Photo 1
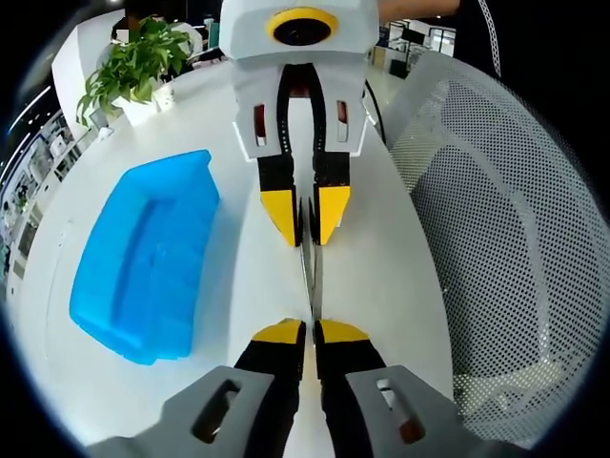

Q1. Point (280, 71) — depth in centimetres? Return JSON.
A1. {"value_cm": 9.0}

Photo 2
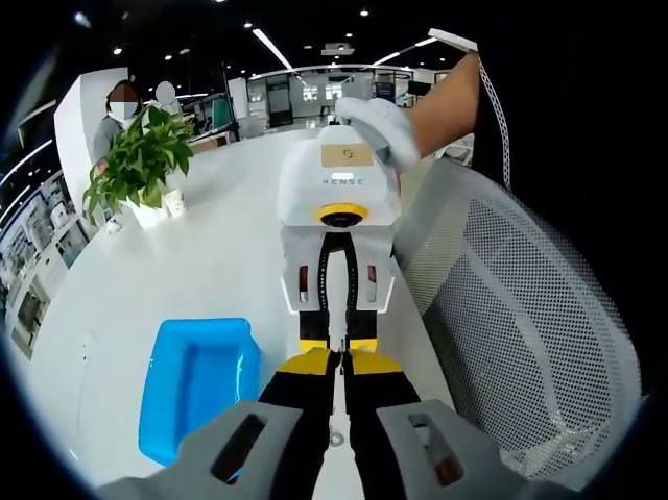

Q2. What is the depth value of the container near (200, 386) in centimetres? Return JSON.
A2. {"value_cm": 17.6}

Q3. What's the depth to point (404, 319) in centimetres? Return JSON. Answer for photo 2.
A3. {"value_cm": 24.6}

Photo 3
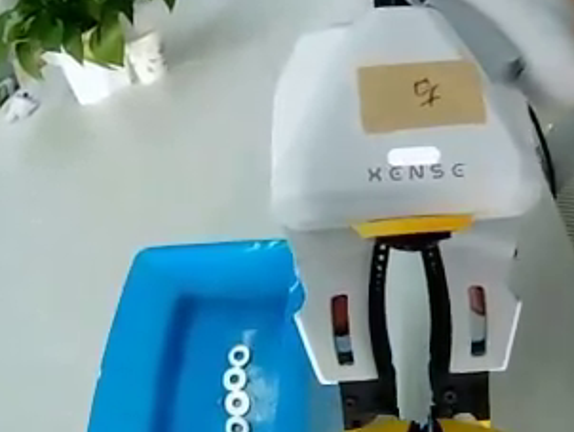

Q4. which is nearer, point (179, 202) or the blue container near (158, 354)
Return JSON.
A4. {"value": "blue container near (158, 354)"}

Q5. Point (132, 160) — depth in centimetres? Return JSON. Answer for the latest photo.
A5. {"value_cm": 45.1}

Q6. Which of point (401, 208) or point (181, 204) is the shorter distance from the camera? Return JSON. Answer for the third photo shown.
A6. {"value": "point (401, 208)"}

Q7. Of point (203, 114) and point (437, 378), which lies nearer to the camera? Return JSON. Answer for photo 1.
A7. {"value": "point (437, 378)"}

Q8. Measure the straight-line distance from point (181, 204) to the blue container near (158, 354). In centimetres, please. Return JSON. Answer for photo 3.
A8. {"value_cm": 15.4}

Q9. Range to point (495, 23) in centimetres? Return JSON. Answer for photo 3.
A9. {"value_cm": 7.5}

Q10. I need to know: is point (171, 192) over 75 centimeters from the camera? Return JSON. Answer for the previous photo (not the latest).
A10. {"value": false}

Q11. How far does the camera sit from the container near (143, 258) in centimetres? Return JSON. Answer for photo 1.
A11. {"value_cm": 14.4}

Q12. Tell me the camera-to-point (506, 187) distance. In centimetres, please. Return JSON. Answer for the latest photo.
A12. {"value_cm": 7.4}

